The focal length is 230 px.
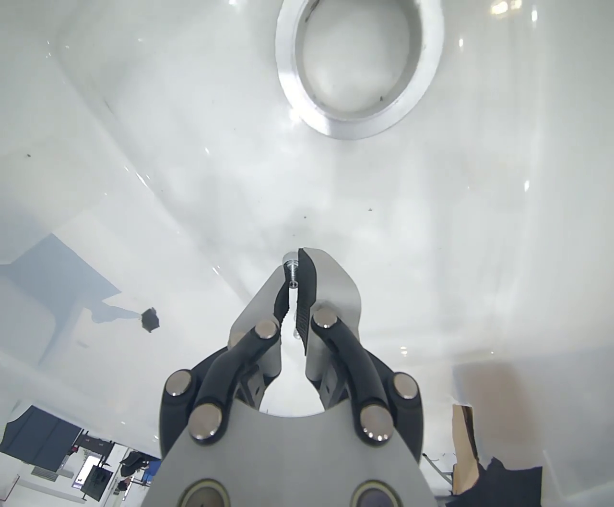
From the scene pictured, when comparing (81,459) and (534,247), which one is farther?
(81,459)

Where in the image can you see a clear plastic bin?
(143, 143)

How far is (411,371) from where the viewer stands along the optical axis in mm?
215

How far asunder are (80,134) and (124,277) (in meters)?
0.111

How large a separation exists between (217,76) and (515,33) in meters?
0.111

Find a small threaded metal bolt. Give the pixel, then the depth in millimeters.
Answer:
(290, 264), 123 millimeters

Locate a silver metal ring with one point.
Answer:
(359, 66)

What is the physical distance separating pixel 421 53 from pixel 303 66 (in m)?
0.043

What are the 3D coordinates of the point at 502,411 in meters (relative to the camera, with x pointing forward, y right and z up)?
(0.151, 0.143, -0.108)

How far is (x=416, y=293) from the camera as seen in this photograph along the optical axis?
15.2cm

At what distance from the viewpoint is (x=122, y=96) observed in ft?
0.330

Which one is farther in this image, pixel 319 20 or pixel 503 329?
pixel 503 329

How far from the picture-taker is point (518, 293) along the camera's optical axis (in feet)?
0.449

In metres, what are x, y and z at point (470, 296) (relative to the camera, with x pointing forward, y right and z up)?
(0.146, 0.111, -0.026)

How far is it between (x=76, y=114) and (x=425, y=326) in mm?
249

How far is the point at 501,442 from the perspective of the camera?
5.36 inches

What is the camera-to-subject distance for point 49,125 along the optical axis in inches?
4.21

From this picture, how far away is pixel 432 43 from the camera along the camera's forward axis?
7.3 cm

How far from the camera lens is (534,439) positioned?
126 mm

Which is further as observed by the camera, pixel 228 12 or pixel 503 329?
pixel 503 329
